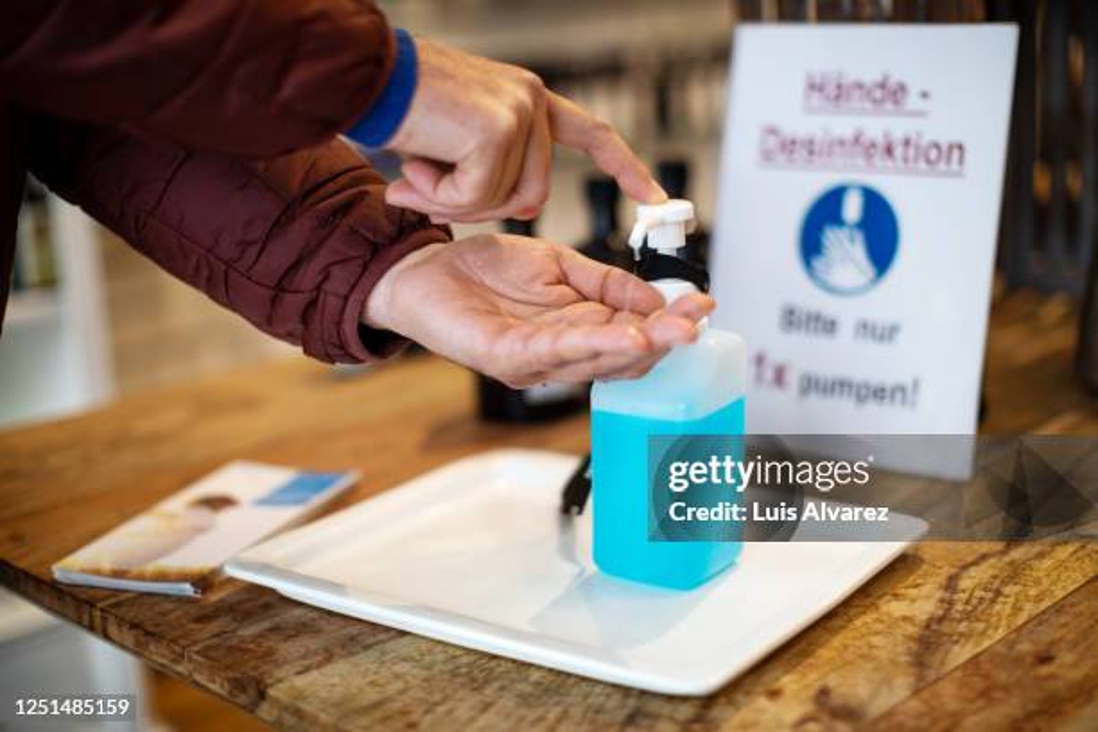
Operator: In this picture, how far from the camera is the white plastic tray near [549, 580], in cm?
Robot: 124.0
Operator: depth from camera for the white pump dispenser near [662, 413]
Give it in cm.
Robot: 115.1
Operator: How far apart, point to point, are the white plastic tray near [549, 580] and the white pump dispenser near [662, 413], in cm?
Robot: 15.4
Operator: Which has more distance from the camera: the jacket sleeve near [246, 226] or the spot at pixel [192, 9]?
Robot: jacket sleeve near [246, 226]
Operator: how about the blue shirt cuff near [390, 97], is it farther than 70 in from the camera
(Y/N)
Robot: N
